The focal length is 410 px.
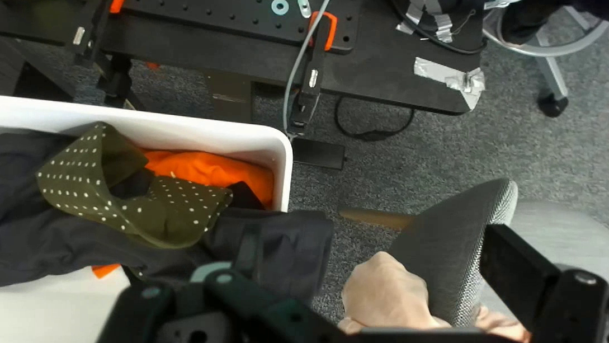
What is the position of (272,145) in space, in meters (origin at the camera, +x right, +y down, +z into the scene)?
(-0.033, -0.026, 0.412)

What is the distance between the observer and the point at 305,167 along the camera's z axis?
4.188ft

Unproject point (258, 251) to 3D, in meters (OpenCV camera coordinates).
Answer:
(-0.015, 0.027, 0.136)

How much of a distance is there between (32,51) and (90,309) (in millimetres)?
756

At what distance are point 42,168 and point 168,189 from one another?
0.12 m

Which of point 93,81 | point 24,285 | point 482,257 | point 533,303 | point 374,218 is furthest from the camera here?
point 93,81

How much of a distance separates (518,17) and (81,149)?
109.2 centimetres

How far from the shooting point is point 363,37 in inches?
18.89

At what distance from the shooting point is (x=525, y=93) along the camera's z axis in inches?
56.03

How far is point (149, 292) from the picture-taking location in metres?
0.10

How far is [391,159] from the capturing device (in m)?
1.32

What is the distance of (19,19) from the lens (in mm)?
435

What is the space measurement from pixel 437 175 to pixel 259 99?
61.6 centimetres

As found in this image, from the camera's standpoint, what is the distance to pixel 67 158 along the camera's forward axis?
0.39 m

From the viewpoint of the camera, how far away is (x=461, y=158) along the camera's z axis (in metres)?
1.35

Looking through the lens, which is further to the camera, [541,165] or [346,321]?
[541,165]

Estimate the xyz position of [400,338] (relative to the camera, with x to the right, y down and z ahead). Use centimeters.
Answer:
(2.2, 3.8, 9.3)

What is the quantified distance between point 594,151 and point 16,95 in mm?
1723

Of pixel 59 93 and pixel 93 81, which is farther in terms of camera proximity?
pixel 93 81

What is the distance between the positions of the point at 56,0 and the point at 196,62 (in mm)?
163

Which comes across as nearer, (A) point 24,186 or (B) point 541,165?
(A) point 24,186

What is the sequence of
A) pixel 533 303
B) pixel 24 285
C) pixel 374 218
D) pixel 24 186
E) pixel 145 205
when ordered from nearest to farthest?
pixel 533 303
pixel 145 205
pixel 24 186
pixel 24 285
pixel 374 218

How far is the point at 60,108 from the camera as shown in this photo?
367mm
